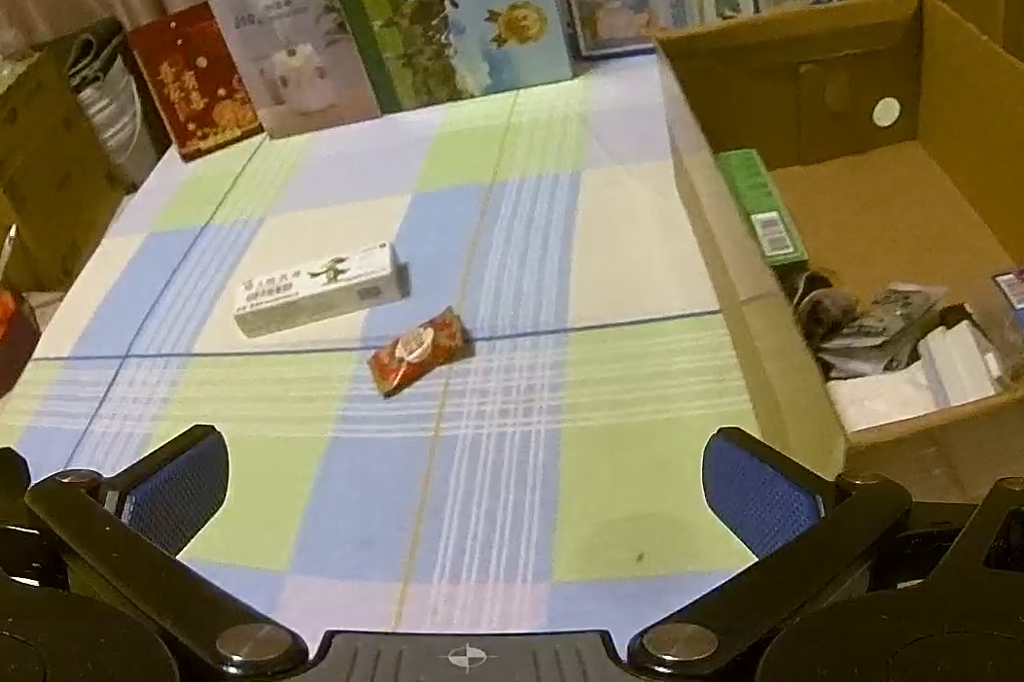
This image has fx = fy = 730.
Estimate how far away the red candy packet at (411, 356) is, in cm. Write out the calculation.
Real size ≈ 6.7 cm
Edge pixels: (374, 378), (463, 326)
Apparent size = √((463 - 374)² + (378 - 326)²) = 103 px
Depth = focal length · real size / apparent size = 730 · 6.7 / 103 = 47.5 cm
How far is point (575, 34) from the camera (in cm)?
71.0
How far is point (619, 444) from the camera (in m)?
0.39
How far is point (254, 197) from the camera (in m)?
0.70
